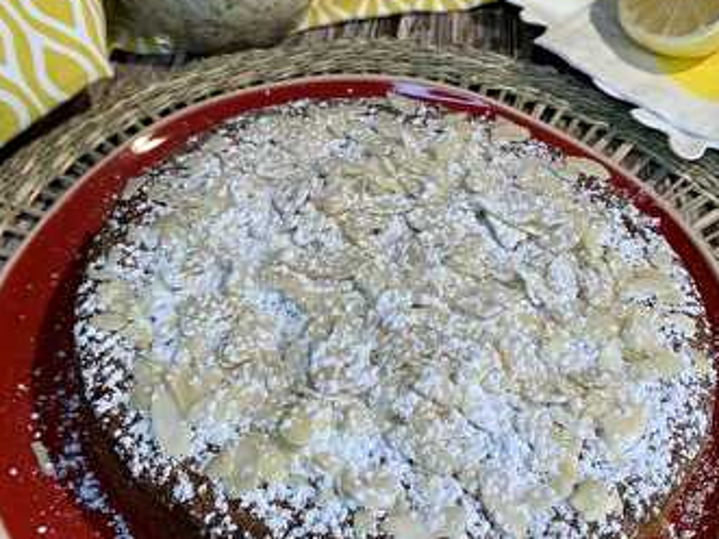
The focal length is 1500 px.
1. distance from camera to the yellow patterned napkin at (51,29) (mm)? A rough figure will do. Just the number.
648
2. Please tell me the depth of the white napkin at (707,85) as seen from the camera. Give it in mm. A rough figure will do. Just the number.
681
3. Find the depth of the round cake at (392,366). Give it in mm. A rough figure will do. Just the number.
512
